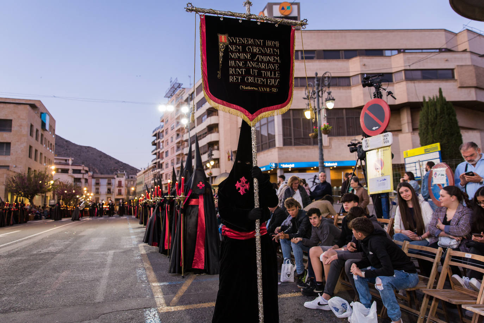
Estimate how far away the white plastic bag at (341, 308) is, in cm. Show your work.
Edges: (332, 297), (348, 317)
Physical size ≈ 32.4 cm
Apparent size = sqrt((348 - 332)^2 + (317 - 297)^2) = 26 px
Focal length ≈ 320 px
Depth = focal length * physical size / apparent size = 320 * 32.4 / 26 = 398.8 cm
